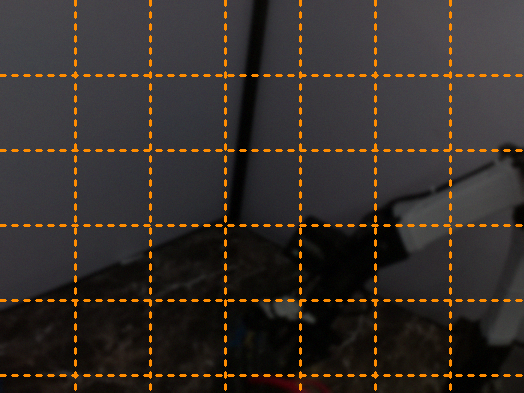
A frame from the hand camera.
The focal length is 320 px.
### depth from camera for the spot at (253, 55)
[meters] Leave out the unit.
0.804

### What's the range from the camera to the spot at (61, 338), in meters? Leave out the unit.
0.446

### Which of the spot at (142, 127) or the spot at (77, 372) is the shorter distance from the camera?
spot at (77, 372)

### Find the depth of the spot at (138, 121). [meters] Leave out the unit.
0.620

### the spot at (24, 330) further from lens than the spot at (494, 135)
No

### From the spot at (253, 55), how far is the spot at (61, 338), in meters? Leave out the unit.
0.806

